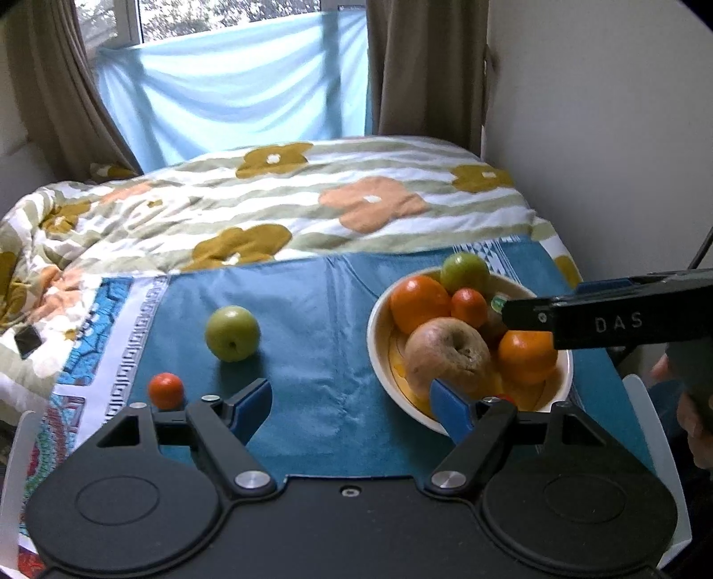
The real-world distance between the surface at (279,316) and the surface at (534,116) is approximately 113.8cm.
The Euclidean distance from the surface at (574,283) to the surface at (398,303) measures 55.4cm.
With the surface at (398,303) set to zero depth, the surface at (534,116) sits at 59.5cm.
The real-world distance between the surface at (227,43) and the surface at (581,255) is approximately 163.0cm.
